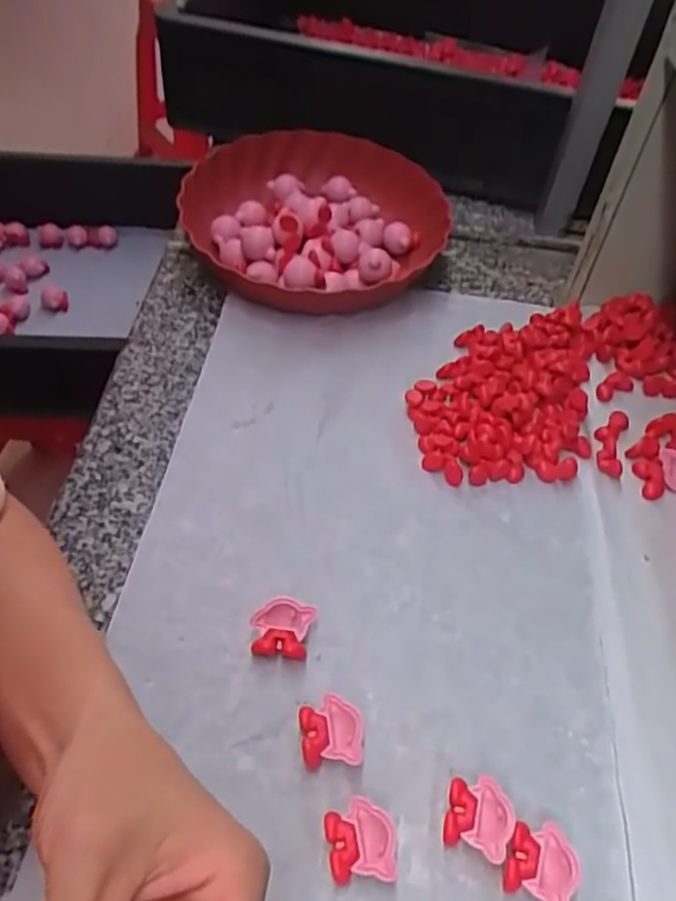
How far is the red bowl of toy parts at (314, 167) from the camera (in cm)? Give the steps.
Edges: (178, 218), (451, 220)
Actual span ≈ 25.6 cm
Apparent span = sqrt((451 - 178)^2 + (220 - 218)^2) = 273 px
Focal length ≈ 680 px
Depth = focal length * actual span / apparent span = 680 * 25.6 / 273 = 63.8 cm
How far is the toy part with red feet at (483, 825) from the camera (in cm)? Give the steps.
Edges: (490, 778), (490, 863)
Actual span ≈ 4.4 cm
Apparent span = 863 - 778 = 85 px
Depth = focal length * actual span / apparent span = 680 * 4.4 / 85 = 35.2 cm
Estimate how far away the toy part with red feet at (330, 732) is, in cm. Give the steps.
Edges: (332, 693), (332, 761)
Actual span ≈ 3.7 cm
Apparent span = 761 - 693 = 68 px
Depth = focal length * actual span / apparent span = 680 * 3.7 / 68 = 37.0 cm
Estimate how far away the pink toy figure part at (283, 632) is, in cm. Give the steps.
Edges: (250, 621), (313, 621)
Actual span ≈ 3.7 cm
Apparent span = 313 - 250 = 63 px
Depth = focal length * actual span / apparent span = 680 * 3.7 / 63 = 39.9 cm
